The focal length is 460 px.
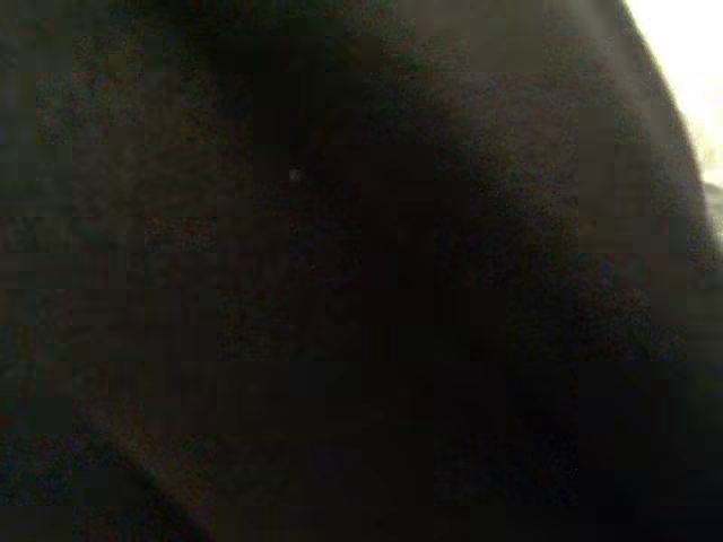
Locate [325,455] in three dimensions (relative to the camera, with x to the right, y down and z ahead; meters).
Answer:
(-0.006, 0.031, 0.078)

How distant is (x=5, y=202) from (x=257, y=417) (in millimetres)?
53

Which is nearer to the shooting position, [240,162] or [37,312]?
[37,312]

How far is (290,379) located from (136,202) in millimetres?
39

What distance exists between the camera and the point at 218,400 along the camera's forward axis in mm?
77

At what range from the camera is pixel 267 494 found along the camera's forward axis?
7.7cm

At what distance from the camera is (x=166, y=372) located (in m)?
0.075

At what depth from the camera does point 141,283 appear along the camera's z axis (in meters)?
0.072

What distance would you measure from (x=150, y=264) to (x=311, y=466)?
0.043 m

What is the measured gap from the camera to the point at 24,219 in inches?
2.60

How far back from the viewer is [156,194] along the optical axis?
0.073 meters

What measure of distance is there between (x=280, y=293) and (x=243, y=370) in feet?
0.048

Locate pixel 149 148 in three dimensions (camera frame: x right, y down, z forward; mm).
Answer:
(-34, -20, 72)

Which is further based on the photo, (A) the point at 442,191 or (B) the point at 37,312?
(A) the point at 442,191

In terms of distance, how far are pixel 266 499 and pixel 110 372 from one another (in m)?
0.033

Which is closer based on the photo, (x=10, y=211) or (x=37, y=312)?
(x=37, y=312)

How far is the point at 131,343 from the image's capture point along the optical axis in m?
0.071

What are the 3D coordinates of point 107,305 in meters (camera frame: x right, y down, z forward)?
(-0.037, 0.004, 0.066)

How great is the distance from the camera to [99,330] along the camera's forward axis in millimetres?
61

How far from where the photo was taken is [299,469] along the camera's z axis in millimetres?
78
